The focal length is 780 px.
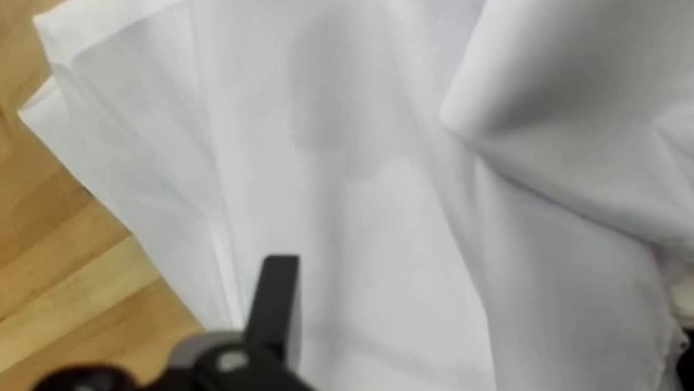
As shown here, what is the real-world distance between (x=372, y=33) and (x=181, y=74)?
69 millimetres

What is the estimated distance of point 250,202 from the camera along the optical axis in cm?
21.7

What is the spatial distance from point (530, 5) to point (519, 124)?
0.97 inches

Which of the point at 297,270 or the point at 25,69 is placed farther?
the point at 25,69

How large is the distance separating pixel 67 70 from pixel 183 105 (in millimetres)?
42

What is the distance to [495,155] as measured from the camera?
6.43 inches

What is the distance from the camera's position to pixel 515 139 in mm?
165

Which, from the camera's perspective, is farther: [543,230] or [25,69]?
[25,69]

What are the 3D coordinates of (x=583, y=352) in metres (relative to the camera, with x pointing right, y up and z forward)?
(0.049, -0.033, 0.161)

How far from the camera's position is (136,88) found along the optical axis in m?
0.241

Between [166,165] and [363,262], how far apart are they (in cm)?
8.2

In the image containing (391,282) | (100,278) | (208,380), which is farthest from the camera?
(100,278)

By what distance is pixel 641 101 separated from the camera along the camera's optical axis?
0.166 meters

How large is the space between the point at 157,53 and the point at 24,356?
11.57 inches

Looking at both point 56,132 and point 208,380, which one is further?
point 56,132

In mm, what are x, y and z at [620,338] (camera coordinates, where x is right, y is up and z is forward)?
(58, -30, 162)

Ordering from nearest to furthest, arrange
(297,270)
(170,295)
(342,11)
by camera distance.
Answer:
(297,270) → (342,11) → (170,295)

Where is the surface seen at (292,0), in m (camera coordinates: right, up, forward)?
(-0.013, 0.047, 0.190)

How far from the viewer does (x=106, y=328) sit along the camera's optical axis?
406 mm

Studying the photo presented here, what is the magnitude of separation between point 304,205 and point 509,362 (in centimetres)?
7.4

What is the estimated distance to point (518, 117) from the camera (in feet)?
0.536

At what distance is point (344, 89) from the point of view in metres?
0.198

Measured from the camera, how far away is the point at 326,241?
0.715 feet
